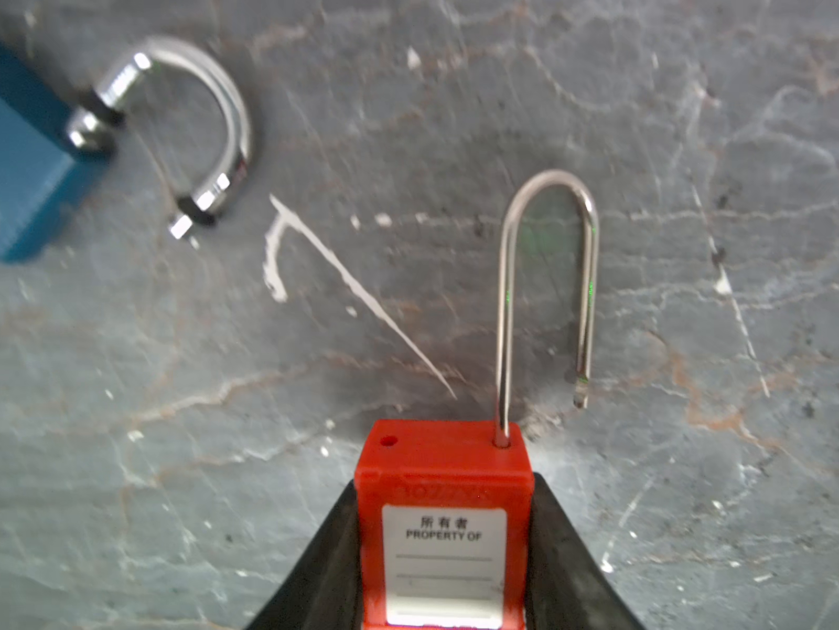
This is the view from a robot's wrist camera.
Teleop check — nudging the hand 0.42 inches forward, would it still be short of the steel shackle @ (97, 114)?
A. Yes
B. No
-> A. Yes
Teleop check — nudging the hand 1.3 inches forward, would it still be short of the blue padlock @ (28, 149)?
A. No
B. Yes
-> A. No
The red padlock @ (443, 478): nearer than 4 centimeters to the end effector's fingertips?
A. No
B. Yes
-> B. Yes
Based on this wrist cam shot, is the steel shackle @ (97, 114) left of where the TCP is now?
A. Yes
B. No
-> A. Yes
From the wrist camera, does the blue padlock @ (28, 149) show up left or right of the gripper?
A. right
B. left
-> B. left
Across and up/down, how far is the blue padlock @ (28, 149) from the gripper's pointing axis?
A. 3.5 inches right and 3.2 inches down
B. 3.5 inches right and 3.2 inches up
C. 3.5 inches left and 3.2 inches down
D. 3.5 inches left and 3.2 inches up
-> D. 3.5 inches left and 3.2 inches up
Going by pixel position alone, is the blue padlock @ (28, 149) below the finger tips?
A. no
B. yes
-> A. no
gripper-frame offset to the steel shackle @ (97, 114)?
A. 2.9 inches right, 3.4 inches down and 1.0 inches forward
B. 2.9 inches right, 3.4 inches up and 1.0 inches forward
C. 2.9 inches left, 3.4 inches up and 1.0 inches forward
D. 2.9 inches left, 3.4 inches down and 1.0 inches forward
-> C. 2.9 inches left, 3.4 inches up and 1.0 inches forward
